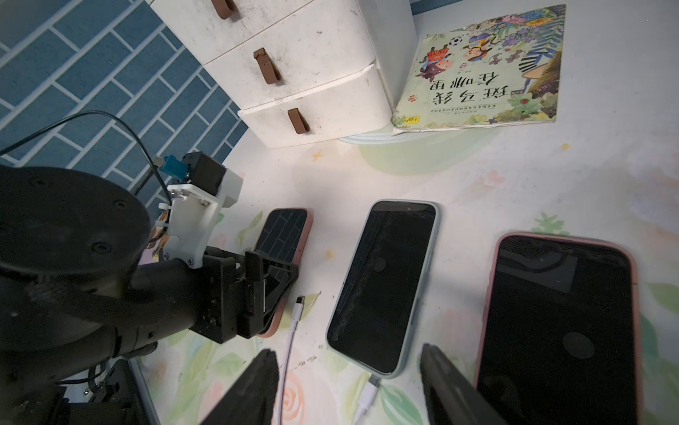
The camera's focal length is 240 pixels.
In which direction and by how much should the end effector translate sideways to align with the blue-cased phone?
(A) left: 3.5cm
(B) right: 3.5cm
B
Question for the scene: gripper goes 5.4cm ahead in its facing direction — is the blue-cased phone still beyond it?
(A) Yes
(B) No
A
